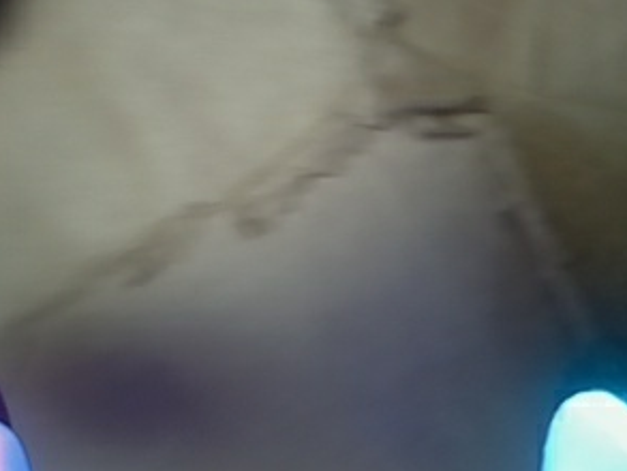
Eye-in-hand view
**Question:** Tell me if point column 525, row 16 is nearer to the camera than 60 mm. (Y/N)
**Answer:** N.

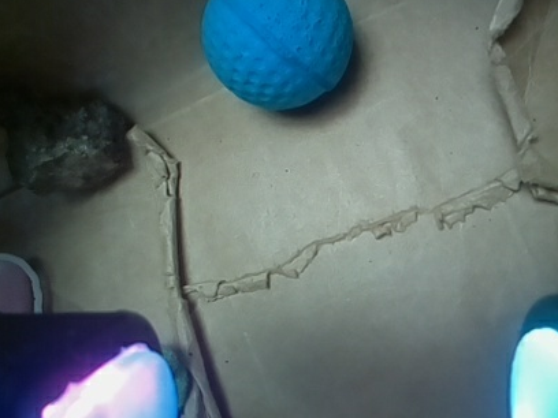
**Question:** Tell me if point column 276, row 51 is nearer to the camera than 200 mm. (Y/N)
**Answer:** Y.

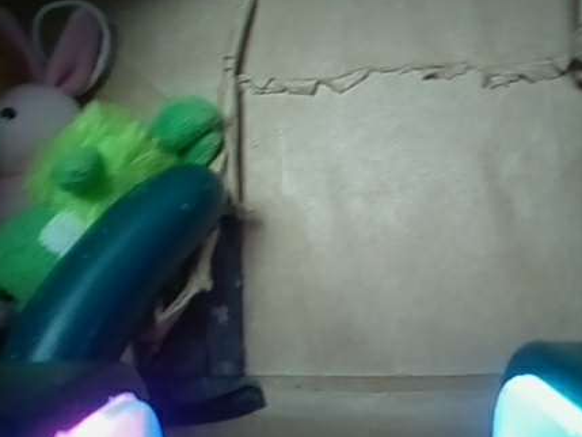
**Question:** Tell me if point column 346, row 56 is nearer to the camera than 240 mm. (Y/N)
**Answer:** Y.

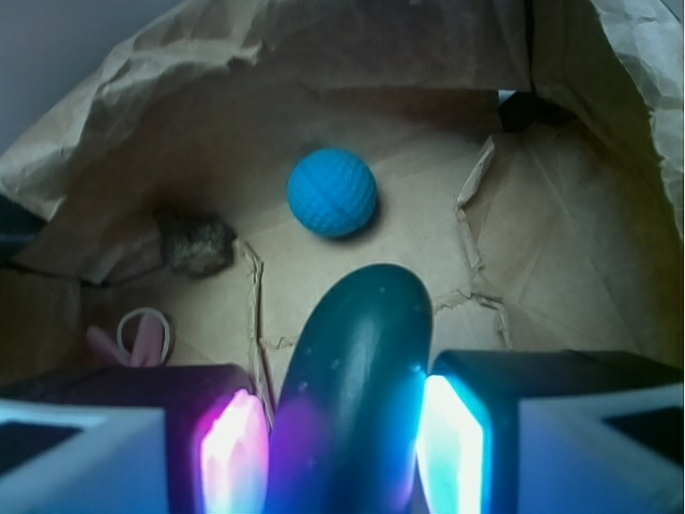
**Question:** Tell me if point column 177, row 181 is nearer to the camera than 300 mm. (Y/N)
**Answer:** Y.

